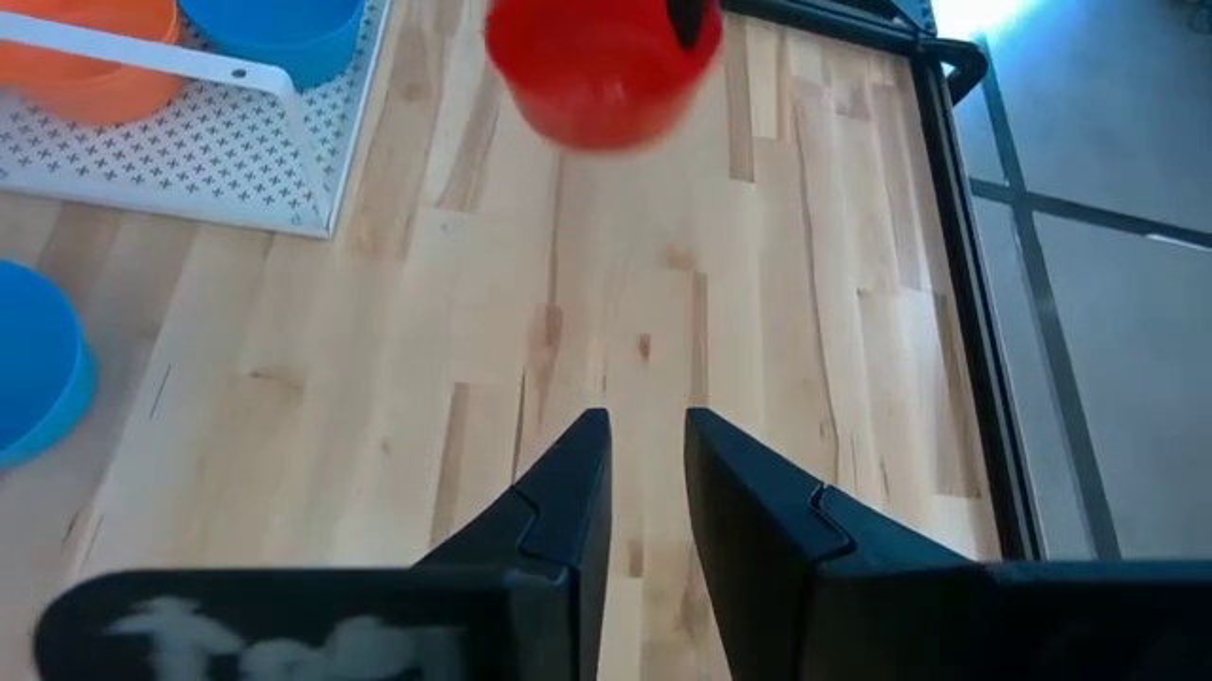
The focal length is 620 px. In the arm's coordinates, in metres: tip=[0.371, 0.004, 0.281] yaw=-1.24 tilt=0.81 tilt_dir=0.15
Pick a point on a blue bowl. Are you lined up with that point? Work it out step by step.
Blue bowl: pixel (48, 369)
Going straight down, the gripper lands at: (530, 568)
Offset right in the picture ≈ -0.272 m
Offset up in the picture ≈ 0.094 m
Picture right, in the arm's axes = (cos(yaw), sin(yaw)) = (cos(-1.24), sin(-1.24)) = (0.325, -0.946)
Picture up, in the arm's axes = (-sin(yaw), cos(yaw)) = (0.946, 0.325)
Move = offset right × picture right + offset up × picture up = -0.272 × (0.325, -0.946) + 0.094 × (0.946, 0.325) = (0.001, 0.288) m
New position = tip + move = (0.371, 0.004) + (0.001, 0.288) = (0.372, 0.292) m
Length of the move = √(0.001² + 0.288²) = 0.288 m
Lined up (within 0.02 m)? 0.288 ≥ 0.02, so no
